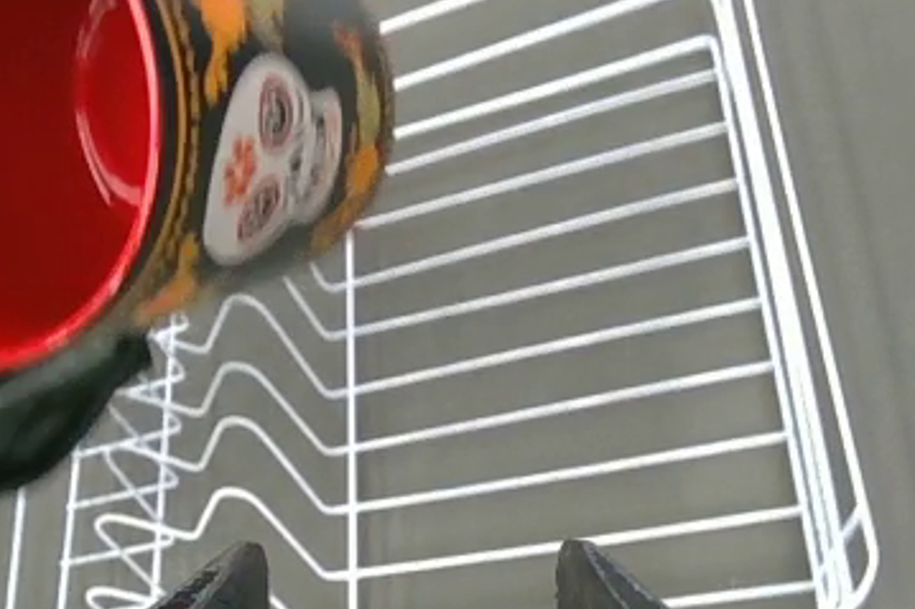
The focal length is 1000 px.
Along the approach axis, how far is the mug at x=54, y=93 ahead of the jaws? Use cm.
about 16.5 cm
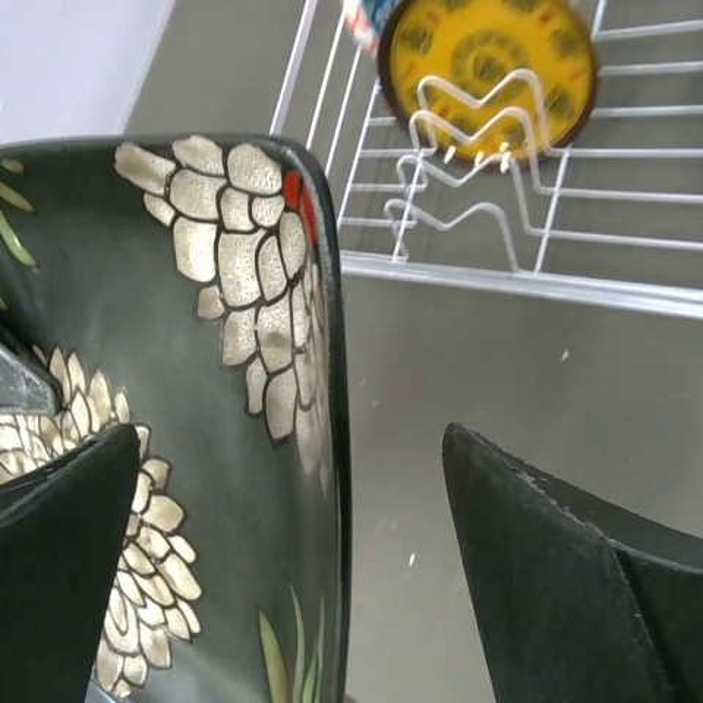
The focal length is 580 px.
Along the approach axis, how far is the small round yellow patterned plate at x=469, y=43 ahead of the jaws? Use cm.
about 32.7 cm
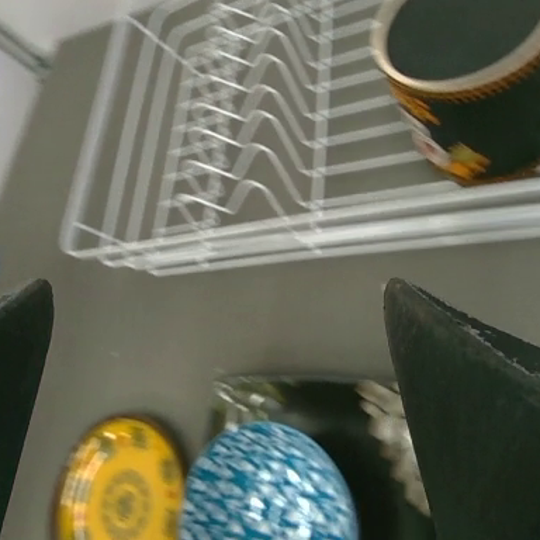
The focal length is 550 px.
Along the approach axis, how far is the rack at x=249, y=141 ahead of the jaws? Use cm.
about 33.3 cm
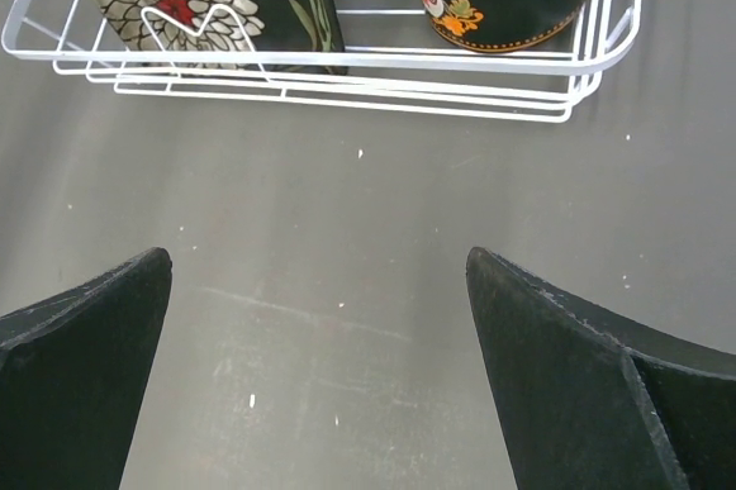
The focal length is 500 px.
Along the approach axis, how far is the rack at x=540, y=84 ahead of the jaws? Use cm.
about 18.0 cm
